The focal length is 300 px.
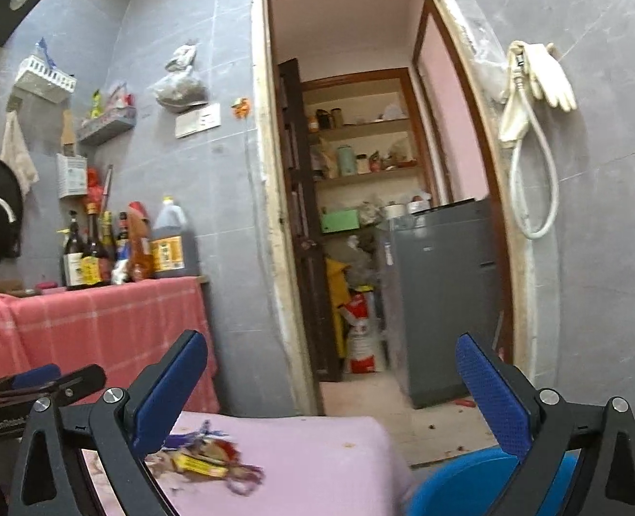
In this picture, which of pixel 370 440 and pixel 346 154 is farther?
pixel 346 154

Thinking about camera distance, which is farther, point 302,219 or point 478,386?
point 302,219

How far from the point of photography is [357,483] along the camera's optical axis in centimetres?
25.3

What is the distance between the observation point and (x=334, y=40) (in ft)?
5.80

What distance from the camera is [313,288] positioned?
1.63 meters

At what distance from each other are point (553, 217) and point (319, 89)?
1.94 m

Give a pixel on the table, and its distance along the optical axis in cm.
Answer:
(326, 470), 28.4 cm

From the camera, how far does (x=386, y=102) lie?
2.07m

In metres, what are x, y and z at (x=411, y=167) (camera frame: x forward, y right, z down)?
(1.994, 0.673, -0.651)

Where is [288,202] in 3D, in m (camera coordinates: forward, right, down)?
(0.921, -0.090, -0.172)

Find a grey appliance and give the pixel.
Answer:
(442, 296)

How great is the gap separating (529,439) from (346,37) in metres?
2.36

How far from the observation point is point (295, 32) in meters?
1.62

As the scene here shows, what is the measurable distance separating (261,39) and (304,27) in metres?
1.09

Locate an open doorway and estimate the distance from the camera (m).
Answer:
[355, 213], 1.917 m

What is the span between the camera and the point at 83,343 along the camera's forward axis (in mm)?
371

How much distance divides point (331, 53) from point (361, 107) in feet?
1.72

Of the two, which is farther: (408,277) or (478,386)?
(408,277)

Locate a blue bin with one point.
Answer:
(456, 494)

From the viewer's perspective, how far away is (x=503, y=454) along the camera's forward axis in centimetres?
31.3

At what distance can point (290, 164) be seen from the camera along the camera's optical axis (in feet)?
5.43
